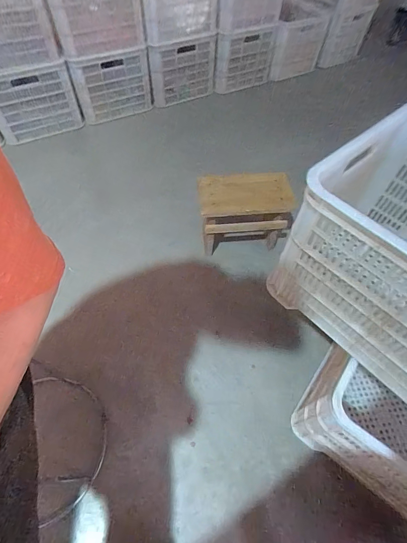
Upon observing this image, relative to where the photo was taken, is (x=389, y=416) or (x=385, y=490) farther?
(x=389, y=416)

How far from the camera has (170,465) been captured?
780mm

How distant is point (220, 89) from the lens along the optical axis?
2.039m

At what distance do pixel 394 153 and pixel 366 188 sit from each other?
12.4cm

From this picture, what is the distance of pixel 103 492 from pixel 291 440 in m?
0.517

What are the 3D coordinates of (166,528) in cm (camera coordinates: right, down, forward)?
(-9.0, 62.5, 70.8)

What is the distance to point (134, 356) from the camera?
942 mm

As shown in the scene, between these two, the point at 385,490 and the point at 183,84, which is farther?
the point at 183,84

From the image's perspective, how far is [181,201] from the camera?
1428mm

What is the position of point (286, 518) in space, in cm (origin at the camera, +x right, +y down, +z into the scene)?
(20.5, 61.2, 71.9)

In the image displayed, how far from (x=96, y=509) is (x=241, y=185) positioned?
1.025 m

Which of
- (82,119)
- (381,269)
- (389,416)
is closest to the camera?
(381,269)

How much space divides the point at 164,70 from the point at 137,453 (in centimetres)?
176.5

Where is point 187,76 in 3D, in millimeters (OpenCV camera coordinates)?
(-93, -1146, 1704)

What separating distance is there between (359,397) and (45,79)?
1819 mm

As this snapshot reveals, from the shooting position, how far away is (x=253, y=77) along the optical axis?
6.788 feet

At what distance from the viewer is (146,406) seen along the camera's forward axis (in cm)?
86.6

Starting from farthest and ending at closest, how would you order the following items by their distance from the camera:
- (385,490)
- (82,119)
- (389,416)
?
(82,119)
(389,416)
(385,490)

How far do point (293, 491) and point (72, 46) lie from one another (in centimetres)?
181.7

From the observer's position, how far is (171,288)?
1.074 metres

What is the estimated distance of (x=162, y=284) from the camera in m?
1.076

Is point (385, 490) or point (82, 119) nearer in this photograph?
point (385, 490)

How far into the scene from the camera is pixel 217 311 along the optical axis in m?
1.043
